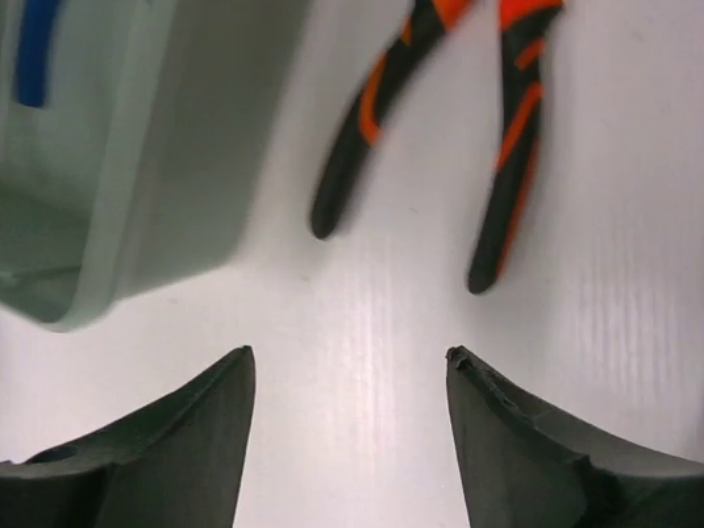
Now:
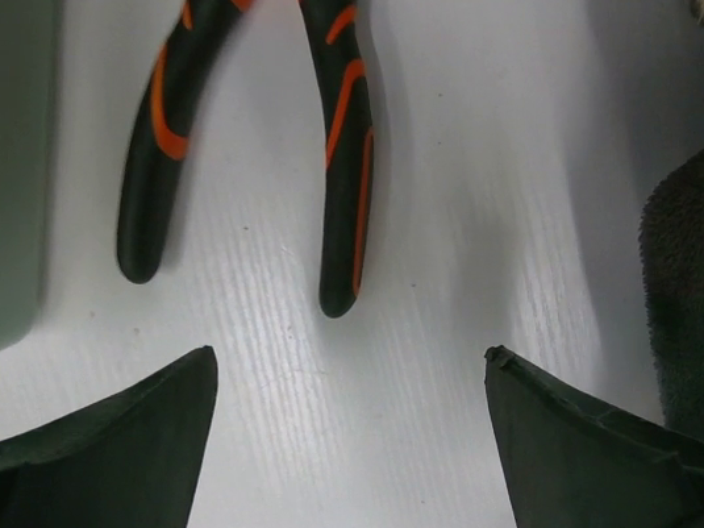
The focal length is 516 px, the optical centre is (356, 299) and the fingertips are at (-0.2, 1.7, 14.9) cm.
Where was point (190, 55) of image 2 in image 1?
[401, 66]
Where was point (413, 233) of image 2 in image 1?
[558, 237]
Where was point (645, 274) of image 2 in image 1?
out of view
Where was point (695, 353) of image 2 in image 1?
out of view
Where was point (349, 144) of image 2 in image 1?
[518, 154]
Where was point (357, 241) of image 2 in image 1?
[511, 235]
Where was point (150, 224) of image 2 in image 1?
[342, 194]
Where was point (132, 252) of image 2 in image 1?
[324, 213]
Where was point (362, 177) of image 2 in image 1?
[525, 182]
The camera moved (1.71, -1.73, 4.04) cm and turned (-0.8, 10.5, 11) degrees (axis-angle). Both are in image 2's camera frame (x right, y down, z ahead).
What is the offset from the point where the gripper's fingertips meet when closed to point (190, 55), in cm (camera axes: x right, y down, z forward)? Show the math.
Same point in image 1: (401, 66)
Lens distortion: small
With the camera's turn undone = (401, 66) rotated by (0.8, -10.5, -11) degrees = (260, 60)
Shift in x = 260 − 190 = 70 px
Pixels from centre = 260 − 356 = -96 px
Depth = (focal length × move right − pixels from centre × move ahead) / shift = (516 × 1.71 − (-96) × 4.04) / 70 = (882.36 − (-387.84)) / 70 = 1270.2 / 70 = 18.1 cm
Right of the camera = (x − centre x) × depth / focal length = (190 − 356) × 18.1 / 516 = -5.8 cm
Down from the camera = (y − centre y) × depth / focal length = (55 − 299) × 18.1 / 516 = -8.6 cm
Offset = (right, down, depth) − fingertips = (-5.8, -8.6, 18.1) − (-0.2, 1.7, 14.9) = (-5.6, -10.3, 3.2) cm
Is that point where the fingertips would close? no
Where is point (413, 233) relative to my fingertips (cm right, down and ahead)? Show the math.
Same point in image 1: (558, 237)
Lens distortion: small
With the camera's turn undone = (558, 237) rotated by (0.8, -10.5, -11) degrees = (441, 206)
Shift in x = 441 − 413 = 28 px
Pixels from centre = 441 − 356 = 85 px
Depth = (focal length × move right − pixels from centre × move ahead) / shift = (516 × 1.71 − 85 × 4.04) / 28 = (882.36 − 343.4) / 28 = 538.96 / 28 = 19.2 cm
Right of the camera = (x − centre x) × depth / focal length = (413 − 356) × 19.2 / 516 = 2.1 cm
Down from the camera = (y − centre y) × depth / focal length = (233 − 299) × 19.2 / 516 = -2.5 cm
Offset = (right, down, depth) − fingertips = (2.1, -2.5, 19.2) − (-0.2, 1.7, 14.9) = (2.3, -4.2, 4.3) cm
Is that point where the fingertips would close? no
